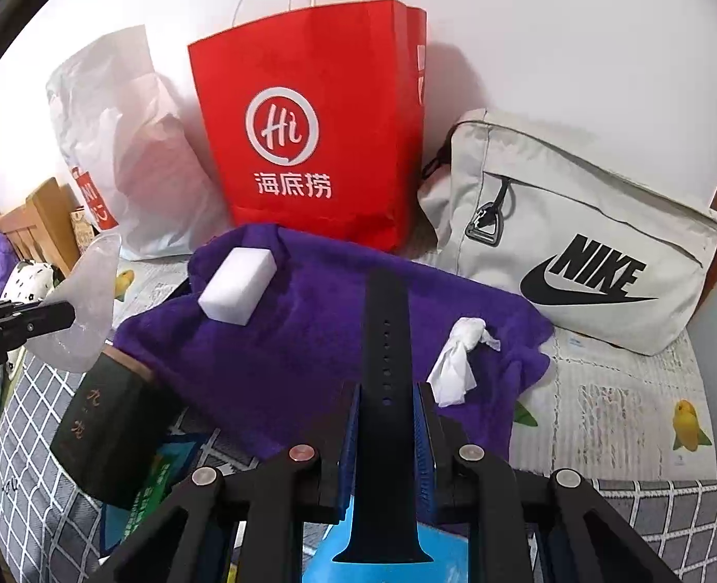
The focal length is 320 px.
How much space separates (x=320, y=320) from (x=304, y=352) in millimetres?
39

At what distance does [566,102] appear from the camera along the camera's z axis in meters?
0.272

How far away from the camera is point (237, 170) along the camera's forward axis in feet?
1.103

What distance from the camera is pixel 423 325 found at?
285 millimetres

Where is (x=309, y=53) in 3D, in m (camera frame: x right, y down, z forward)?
(-0.047, -0.206, 0.217)

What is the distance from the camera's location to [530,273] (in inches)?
9.93

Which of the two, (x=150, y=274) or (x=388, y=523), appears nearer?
(x=388, y=523)

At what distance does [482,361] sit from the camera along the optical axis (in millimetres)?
244

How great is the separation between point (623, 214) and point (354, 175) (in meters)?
0.255

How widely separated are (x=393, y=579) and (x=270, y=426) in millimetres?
149

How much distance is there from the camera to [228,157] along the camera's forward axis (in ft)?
1.073

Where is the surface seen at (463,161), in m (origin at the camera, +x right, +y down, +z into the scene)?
(0.097, -0.125, 0.273)

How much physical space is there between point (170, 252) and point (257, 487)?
1.338 feet

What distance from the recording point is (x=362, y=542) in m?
0.075

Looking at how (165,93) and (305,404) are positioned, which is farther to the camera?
(165,93)

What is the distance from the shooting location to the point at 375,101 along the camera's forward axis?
0.235m

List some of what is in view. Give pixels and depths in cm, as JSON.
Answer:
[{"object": "purple towel", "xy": [302, 351], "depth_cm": 27.5}, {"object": "white sponge block", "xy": [238, 293], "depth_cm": 28.6}, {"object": "black watch strap", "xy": [386, 351], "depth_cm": 13.2}, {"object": "crumpled tissue", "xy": [458, 359], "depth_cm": 24.0}]

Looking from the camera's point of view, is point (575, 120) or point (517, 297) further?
point (575, 120)
